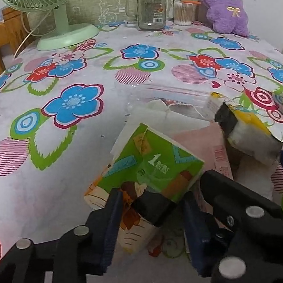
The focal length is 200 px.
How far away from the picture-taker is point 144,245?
112 millimetres

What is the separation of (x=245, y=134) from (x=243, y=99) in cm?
14.0

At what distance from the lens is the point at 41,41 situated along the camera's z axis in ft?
1.353

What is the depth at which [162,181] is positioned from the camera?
0.113 m

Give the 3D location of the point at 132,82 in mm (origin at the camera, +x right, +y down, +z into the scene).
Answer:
(-12, -81, 262)

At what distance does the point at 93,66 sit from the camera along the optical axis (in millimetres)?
309

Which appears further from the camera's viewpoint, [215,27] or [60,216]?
[215,27]

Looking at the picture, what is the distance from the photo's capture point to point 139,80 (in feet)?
0.867

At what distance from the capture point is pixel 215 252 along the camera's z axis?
0.215ft

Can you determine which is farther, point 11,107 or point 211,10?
point 211,10

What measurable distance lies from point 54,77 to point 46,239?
0.847ft

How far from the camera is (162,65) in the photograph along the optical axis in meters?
0.297

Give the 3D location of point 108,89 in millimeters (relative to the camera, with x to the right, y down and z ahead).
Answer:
(-43, -68, 251)

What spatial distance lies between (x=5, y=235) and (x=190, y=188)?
152 mm

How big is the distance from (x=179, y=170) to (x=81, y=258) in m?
0.071

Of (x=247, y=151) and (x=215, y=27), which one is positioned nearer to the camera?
(x=247, y=151)

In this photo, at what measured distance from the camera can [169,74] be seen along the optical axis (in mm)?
274
